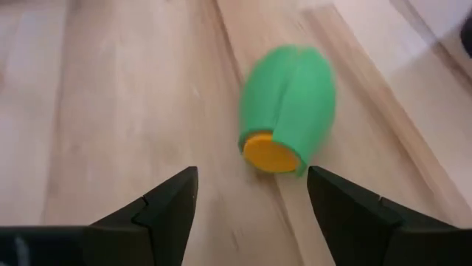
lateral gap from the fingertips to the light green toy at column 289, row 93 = right by 1.6 centimetres
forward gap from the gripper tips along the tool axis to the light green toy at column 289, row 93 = 2.0 centimetres
